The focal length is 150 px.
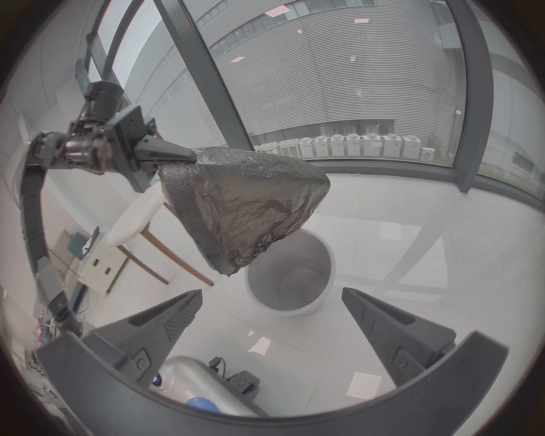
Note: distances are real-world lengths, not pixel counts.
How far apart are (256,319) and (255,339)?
0.248 feet

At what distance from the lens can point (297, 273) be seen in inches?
20.13

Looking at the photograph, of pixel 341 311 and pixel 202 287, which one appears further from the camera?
pixel 202 287

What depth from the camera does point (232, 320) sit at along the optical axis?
0.523 metres

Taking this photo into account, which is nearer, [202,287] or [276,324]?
[276,324]

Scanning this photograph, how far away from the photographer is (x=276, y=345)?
412mm

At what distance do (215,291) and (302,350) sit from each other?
0.471 m

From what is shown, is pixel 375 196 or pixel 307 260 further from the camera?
pixel 375 196

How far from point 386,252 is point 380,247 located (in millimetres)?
30

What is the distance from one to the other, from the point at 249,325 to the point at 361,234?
0.590 metres

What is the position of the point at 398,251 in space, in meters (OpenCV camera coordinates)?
(0.495, 0.125, 0.462)

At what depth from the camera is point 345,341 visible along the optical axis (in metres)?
0.350

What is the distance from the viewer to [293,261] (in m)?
0.482

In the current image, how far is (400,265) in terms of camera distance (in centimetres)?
42.6

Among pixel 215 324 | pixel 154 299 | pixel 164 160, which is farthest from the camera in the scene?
pixel 154 299

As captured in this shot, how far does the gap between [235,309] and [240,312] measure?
0.089ft

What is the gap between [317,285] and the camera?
1.643 ft

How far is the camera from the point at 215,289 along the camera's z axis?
655 millimetres

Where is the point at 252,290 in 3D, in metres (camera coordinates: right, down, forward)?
(-0.045, 0.166, 0.323)

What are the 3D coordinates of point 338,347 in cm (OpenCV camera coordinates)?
(20.9, 39.7, 34.6)

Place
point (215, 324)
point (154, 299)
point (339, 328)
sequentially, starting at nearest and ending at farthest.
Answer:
point (339, 328)
point (215, 324)
point (154, 299)

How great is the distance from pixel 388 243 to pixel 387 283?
171mm

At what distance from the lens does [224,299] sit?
1.968 ft
